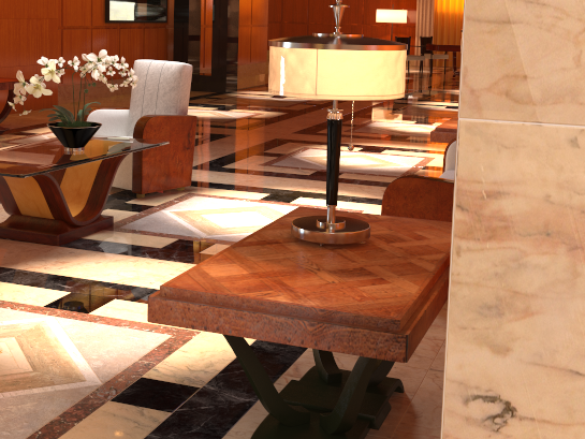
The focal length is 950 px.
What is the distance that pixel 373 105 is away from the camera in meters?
14.3

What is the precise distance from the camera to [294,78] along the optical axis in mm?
2955

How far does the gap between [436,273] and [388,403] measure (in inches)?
22.4

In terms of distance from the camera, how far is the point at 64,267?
4994mm

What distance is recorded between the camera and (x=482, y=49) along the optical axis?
59.4 inches

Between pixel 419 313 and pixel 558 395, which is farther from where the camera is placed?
pixel 419 313

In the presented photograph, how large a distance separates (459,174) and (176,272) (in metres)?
3.57

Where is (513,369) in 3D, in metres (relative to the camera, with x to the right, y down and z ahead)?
(0.36, 0.24, 1.60)

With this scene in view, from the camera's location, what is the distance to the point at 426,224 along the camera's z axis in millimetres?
3523

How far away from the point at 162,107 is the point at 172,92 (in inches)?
5.5

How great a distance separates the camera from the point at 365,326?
2.46 m

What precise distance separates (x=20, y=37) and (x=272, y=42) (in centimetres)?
946

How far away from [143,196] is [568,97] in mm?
5563

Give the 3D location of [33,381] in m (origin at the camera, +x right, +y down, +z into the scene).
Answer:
(-0.94, 0.59, 3.51)

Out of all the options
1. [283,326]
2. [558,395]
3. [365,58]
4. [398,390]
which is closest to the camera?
[558,395]

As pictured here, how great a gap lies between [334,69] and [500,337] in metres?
1.48

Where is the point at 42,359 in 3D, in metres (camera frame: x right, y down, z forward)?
(-0.97, 0.54, 3.73)

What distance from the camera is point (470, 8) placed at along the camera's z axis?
1502 millimetres

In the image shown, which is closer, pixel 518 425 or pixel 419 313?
pixel 518 425

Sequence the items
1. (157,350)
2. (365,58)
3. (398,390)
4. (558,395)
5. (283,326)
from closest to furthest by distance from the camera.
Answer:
(558,395) < (283,326) < (365,58) < (398,390) < (157,350)

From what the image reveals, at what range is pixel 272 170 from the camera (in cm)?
825

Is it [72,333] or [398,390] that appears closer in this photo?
[398,390]

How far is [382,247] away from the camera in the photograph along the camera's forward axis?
10.4 feet
